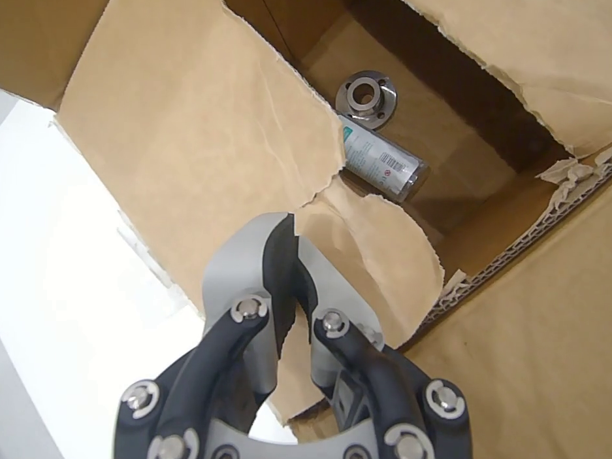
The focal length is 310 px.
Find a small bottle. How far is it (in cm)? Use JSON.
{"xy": [386, 166], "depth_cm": 25.2}
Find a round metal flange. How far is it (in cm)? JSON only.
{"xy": [366, 97], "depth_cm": 28.8}
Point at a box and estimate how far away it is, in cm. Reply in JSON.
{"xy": [578, 10], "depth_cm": 11.7}
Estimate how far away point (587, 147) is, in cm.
13.1
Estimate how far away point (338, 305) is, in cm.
9.7
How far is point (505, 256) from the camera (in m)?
0.13
